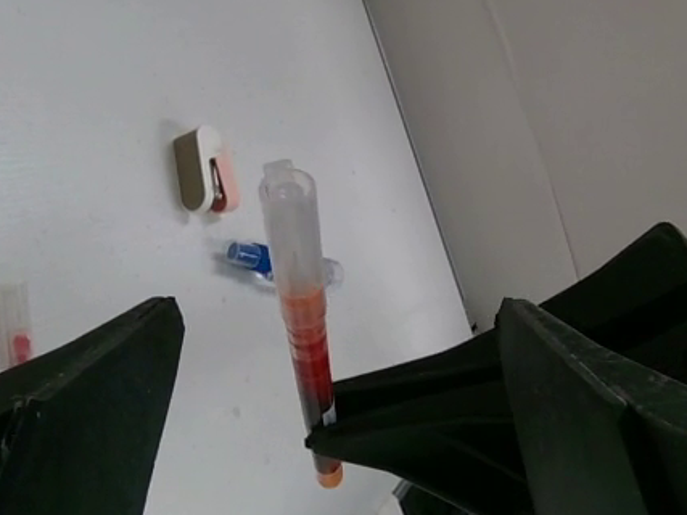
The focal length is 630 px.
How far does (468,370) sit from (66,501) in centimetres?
12.3

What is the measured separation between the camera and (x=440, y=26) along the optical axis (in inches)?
34.17

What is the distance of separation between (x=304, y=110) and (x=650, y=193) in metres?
0.464

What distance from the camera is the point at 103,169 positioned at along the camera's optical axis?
1.361ft

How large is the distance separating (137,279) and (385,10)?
0.636 metres

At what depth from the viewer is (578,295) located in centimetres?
19.6

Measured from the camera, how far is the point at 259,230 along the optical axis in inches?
21.11

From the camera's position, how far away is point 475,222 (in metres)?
0.907

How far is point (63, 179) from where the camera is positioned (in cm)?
38.8

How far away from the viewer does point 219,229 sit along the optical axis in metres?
0.496

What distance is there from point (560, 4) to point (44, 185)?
2.222 ft

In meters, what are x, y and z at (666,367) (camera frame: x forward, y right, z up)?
(0.172, 0.090, -0.031)

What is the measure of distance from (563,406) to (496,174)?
0.810 meters

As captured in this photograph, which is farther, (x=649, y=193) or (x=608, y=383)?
(x=649, y=193)

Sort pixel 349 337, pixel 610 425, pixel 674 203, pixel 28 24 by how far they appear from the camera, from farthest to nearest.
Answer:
1. pixel 674 203
2. pixel 349 337
3. pixel 28 24
4. pixel 610 425

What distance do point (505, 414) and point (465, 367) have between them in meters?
0.018

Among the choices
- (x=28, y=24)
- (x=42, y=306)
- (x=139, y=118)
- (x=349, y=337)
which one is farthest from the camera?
(x=349, y=337)

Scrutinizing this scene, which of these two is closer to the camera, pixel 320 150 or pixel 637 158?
pixel 320 150

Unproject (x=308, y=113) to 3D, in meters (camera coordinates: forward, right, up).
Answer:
(0.647, -0.036, 0.148)

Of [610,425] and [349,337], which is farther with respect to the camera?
[349,337]

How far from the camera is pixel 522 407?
0.128 m

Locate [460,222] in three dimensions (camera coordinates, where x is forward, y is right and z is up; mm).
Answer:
(916, 172, 51)

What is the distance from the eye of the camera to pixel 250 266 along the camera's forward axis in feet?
1.618
